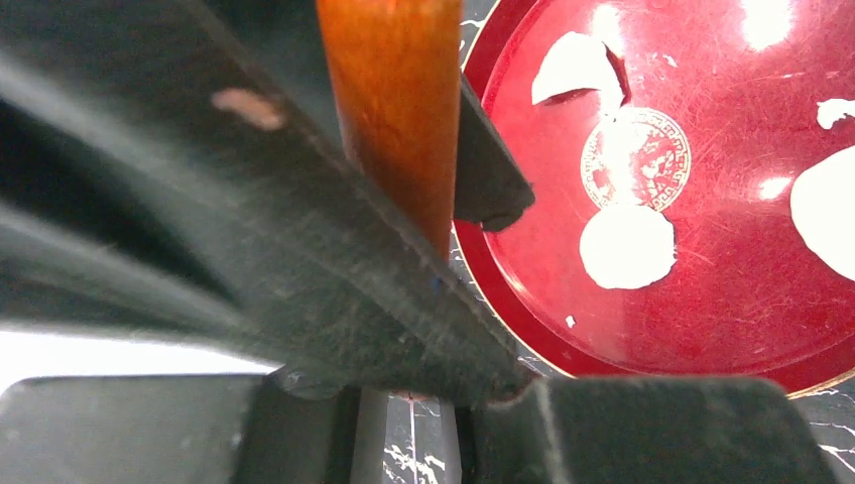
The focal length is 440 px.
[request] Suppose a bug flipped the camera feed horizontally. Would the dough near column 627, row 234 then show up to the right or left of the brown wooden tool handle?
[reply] Left.
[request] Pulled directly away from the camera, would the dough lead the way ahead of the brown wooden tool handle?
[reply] Yes.
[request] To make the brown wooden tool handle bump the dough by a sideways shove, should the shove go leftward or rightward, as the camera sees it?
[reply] Rightward.
